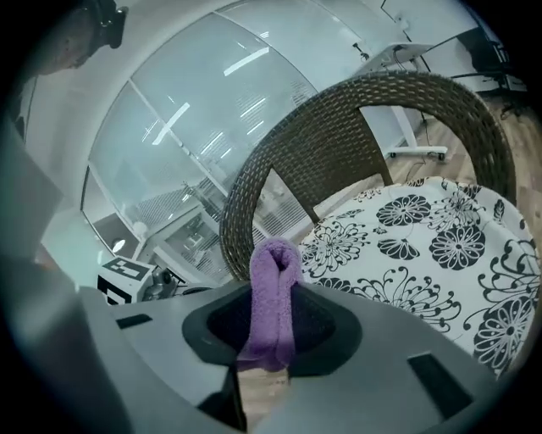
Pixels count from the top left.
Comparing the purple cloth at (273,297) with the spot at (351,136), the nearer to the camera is the purple cloth at (273,297).
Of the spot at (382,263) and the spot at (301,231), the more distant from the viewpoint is the spot at (301,231).
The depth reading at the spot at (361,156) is 27 centimeters.
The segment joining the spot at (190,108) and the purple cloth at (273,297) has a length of 130 centimeters.
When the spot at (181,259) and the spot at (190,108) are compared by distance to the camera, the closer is the spot at (181,259).
